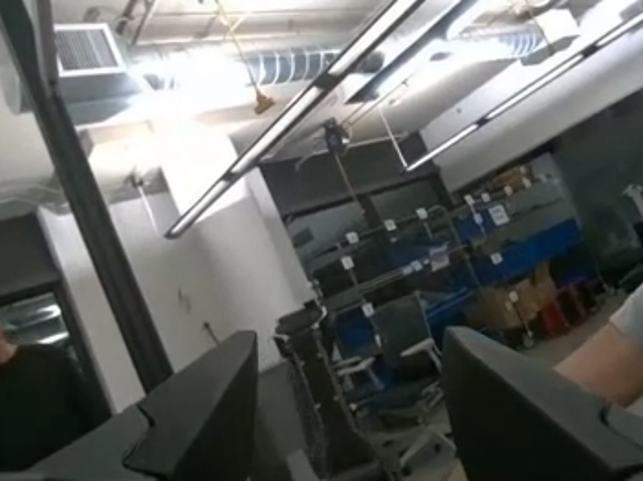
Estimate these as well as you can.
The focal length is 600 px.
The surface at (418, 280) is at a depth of 4.94 metres.
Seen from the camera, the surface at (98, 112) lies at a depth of 3.25 metres.
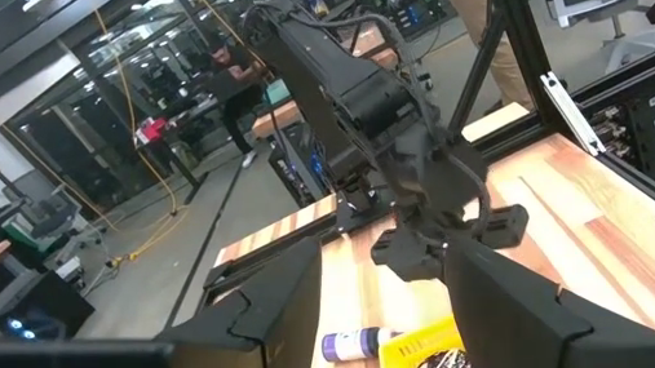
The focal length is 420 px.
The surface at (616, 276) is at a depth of 0.43 metres.
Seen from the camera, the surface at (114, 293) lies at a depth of 3.60 metres.
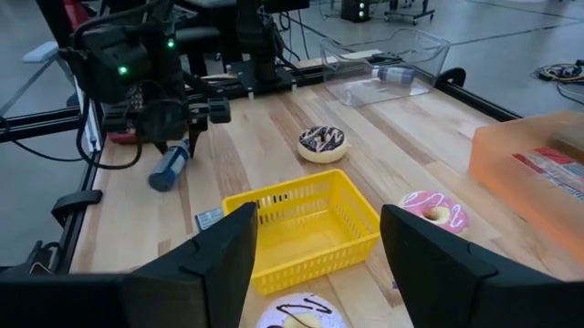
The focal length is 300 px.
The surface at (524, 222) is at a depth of 0.37 metres.
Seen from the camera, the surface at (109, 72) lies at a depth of 0.31 metres.
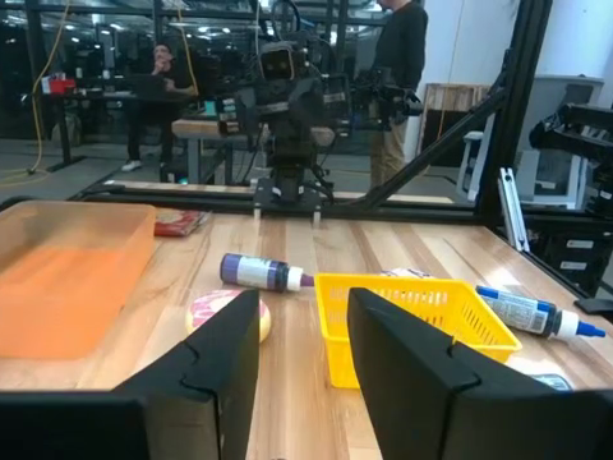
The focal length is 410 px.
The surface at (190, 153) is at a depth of 2.00 metres.
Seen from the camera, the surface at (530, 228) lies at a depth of 0.79 metres.
